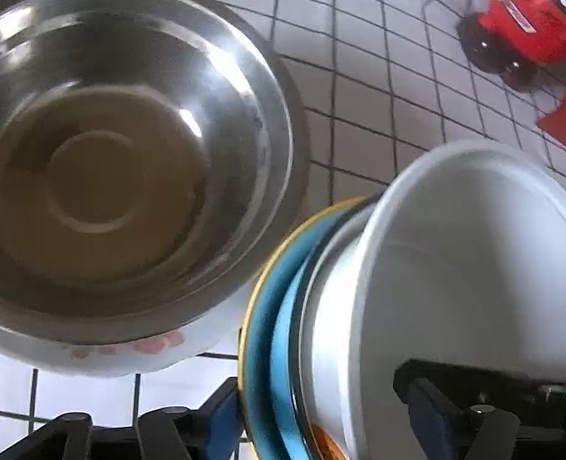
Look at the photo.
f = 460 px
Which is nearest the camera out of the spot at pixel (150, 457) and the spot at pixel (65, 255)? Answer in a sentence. Comparing how far the spot at pixel (150, 457) and the spot at pixel (65, 255) are from the camera, the nearer is the spot at pixel (150, 457).
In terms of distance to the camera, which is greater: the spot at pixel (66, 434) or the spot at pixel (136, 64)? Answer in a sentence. In this photo, of the spot at pixel (66, 434) and the spot at pixel (136, 64), the more distant one is the spot at pixel (136, 64).
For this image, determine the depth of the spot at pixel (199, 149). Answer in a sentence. The z-distance from the camera to the spot at pixel (199, 149) is 0.228 meters.
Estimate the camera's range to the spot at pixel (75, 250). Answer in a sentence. The scene depth at the spot at pixel (75, 250) is 0.192 meters.
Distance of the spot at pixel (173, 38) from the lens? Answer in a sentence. The photo places the spot at pixel (173, 38) at a depth of 0.209 meters.
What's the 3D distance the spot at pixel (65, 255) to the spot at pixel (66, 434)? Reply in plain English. Straight-line distance, the spot at pixel (65, 255) to the spot at pixel (66, 434): 0.126 meters.
